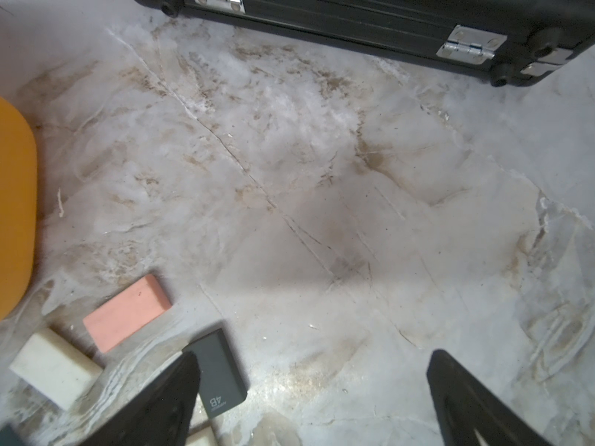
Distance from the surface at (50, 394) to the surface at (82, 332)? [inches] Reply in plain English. The Euclidean distance from the surface at (82, 332) to the surface at (50, 394) measures 1.3 in.
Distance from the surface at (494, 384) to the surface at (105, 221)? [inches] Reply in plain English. The Euclidean distance from the surface at (105, 221) to the surface at (494, 384) measures 11.4 in.
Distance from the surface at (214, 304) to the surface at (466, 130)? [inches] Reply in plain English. The Euclidean distance from the surface at (466, 130) to the surface at (214, 304) measures 8.5 in.
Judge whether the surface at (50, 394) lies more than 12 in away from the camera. no
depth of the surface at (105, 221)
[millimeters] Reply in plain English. The z-distance from the camera to the surface at (105, 221) is 179 mm.
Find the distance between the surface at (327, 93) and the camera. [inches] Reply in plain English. The surface at (327, 93) has a depth from the camera of 7.2 in.
